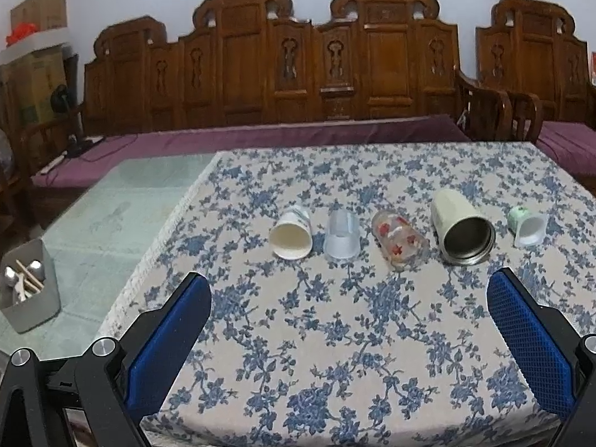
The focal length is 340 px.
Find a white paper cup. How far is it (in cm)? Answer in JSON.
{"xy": [293, 234], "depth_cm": 54.3}
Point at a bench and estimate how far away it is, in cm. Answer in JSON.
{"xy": [322, 134], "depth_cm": 142.0}
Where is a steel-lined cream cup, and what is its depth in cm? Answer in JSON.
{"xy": [462, 229], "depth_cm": 52.3}
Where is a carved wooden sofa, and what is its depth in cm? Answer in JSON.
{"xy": [328, 77], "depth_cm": 157.7}
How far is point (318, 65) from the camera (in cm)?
156.5
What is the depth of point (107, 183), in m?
0.838
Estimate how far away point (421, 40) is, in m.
1.531
